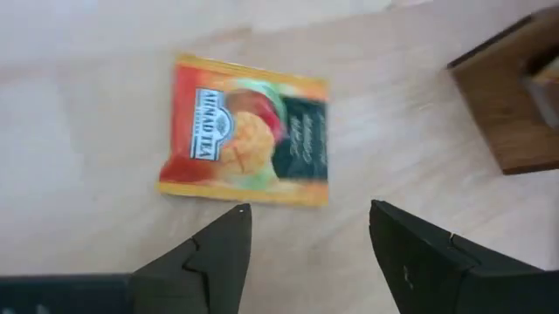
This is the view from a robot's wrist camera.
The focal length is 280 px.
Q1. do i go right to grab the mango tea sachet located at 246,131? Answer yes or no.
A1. No.

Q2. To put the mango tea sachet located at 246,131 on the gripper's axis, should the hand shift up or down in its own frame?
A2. Up.

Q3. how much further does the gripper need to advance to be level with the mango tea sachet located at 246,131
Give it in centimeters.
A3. 2.7 cm.

